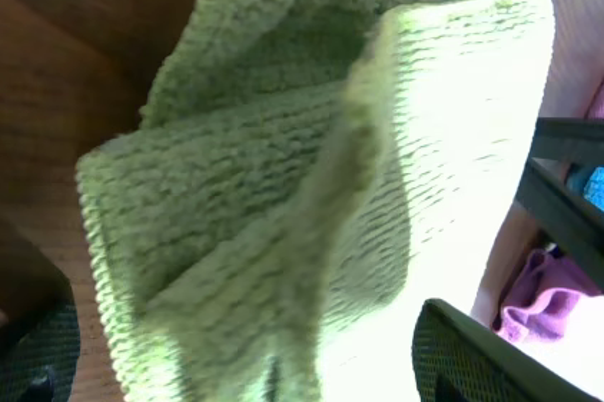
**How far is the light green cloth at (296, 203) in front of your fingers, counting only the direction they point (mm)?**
6

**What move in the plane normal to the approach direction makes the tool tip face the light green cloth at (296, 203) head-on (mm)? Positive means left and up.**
[-12, 24]

